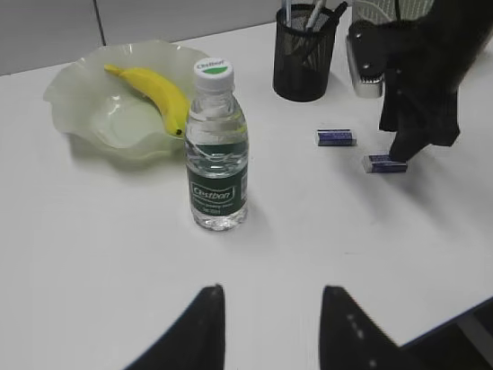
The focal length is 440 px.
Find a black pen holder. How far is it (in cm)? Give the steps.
Position in the image: (303, 54)
Opposite edges: (275, 51), (332, 54)
Size in pixels = sqrt((332 - 275)^2 + (54 - 51)^2) = 57 px
True size: about 7.4 cm
Distance = focal length * true size / size in pixels = 440 * 7.4 / 57 = 57.1 cm
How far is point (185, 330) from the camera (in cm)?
9.1
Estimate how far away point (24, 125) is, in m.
0.549
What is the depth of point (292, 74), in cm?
58.9
